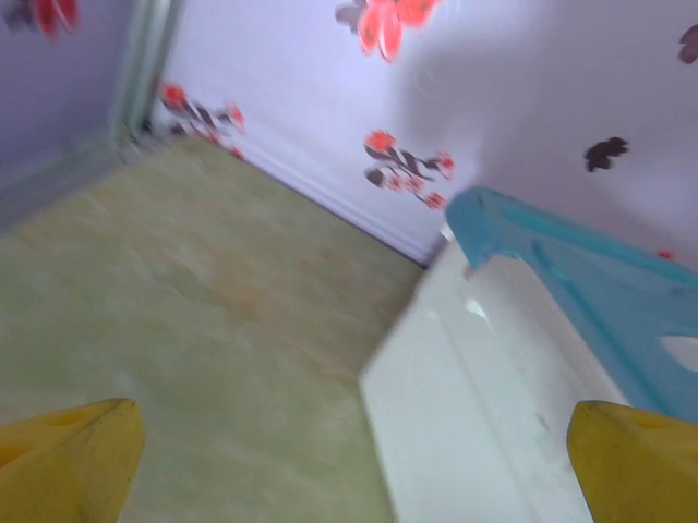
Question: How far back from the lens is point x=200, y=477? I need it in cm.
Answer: about 24.5 centimeters

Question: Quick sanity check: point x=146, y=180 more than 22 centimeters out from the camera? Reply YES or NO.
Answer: YES

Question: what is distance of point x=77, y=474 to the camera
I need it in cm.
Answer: about 7.4 centimeters

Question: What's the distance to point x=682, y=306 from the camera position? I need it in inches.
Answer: about 12.5 inches

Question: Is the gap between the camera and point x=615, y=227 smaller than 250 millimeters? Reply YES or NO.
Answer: NO

